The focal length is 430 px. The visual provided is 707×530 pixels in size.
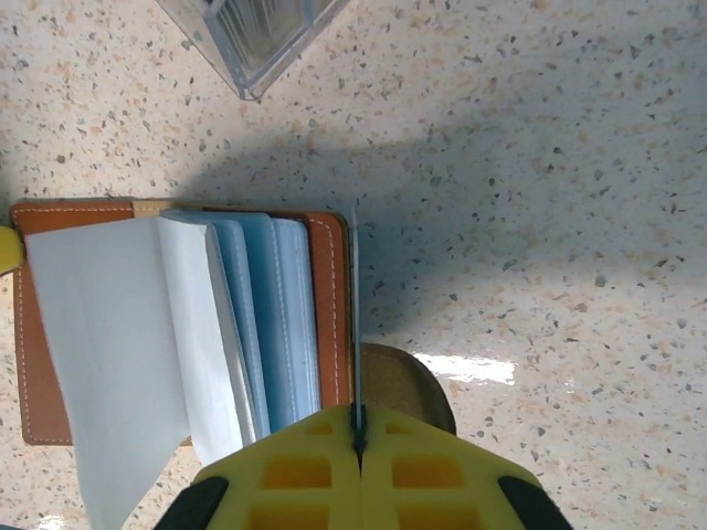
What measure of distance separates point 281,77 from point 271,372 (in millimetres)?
98

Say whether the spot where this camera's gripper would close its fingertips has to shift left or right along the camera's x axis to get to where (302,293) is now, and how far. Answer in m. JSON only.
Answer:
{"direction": "left", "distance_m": 0.018}

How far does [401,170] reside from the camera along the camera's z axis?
0.144 metres

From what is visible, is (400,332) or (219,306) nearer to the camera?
(219,306)

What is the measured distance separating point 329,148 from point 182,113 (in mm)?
56

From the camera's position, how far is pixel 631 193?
0.429 ft

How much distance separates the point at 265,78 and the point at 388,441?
12.3 centimetres

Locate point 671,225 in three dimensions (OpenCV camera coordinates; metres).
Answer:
(0.096, -0.013, 0.130)

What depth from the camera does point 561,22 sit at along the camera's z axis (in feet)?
0.409

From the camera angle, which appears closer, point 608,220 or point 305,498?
point 305,498

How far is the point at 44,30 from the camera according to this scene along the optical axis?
0.159 m

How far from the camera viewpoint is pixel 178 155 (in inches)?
6.27

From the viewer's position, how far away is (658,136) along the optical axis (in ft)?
0.413

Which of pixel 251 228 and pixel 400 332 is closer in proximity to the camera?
pixel 251 228

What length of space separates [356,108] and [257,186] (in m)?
0.044

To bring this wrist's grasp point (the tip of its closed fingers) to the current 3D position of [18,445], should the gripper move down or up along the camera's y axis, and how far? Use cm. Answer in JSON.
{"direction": "down", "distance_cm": 5.3}

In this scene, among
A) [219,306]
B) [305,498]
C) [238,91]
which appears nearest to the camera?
[305,498]

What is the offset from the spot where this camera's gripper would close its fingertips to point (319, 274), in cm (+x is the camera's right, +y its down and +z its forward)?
(-1.3, -3.3, 4.8)

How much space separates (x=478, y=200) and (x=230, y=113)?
0.091m

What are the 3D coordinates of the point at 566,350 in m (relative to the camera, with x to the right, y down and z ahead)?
(0.071, 0.027, 0.146)

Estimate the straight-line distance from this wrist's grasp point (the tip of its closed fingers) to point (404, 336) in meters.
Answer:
0.067

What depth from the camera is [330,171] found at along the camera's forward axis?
149 mm

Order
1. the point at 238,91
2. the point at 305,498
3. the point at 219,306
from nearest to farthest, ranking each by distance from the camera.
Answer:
the point at 305,498 < the point at 219,306 < the point at 238,91

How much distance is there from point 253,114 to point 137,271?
0.215 ft

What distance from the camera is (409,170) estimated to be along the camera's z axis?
143mm

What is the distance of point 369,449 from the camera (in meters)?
0.070

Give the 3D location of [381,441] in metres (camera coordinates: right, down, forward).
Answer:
(0.005, 0.029, 0.073)
